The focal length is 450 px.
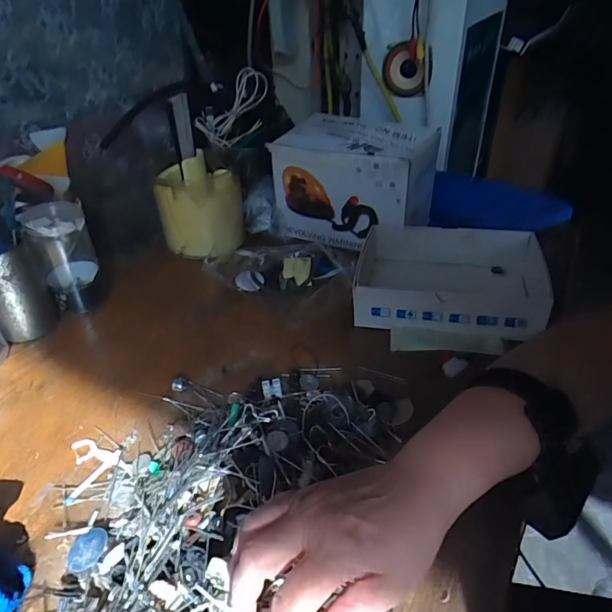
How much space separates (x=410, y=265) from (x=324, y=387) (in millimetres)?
257

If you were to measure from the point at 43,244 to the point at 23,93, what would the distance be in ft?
0.837

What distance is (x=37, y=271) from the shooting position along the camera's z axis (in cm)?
52.3

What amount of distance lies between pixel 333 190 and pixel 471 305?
0.247 meters

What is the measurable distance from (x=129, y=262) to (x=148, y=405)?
0.892 ft

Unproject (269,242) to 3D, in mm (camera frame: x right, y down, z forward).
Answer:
(-56, -99, 702)

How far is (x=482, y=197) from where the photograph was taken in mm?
688

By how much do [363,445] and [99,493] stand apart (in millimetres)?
218

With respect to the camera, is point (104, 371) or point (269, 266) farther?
point (269, 266)

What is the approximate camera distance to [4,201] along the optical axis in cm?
47.6

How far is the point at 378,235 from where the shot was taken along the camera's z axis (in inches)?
23.86

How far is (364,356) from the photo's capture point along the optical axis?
48.8cm

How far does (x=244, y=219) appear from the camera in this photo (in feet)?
2.248

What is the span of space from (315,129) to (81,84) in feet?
1.199

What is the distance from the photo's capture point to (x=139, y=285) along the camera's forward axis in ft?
2.040

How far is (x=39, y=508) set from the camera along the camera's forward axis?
1.185ft

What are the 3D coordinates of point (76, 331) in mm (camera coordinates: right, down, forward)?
(-277, 31, 546)

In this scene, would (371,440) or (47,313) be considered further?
(47,313)

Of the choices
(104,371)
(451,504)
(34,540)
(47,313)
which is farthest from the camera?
(47,313)

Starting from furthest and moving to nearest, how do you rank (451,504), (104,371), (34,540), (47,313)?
(47,313)
(104,371)
(34,540)
(451,504)

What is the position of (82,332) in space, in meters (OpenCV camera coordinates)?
(-0.268, 0.032, 0.543)

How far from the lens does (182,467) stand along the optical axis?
35.7 centimetres
